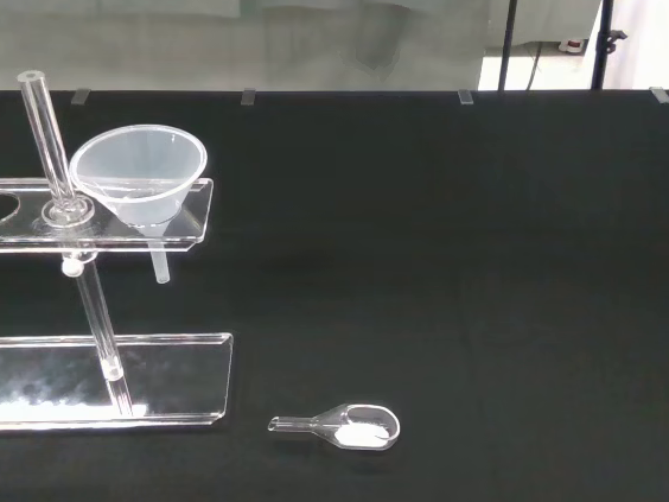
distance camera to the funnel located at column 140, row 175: 53 cm
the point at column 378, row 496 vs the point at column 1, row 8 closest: the point at column 378, row 496
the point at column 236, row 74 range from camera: 147 cm
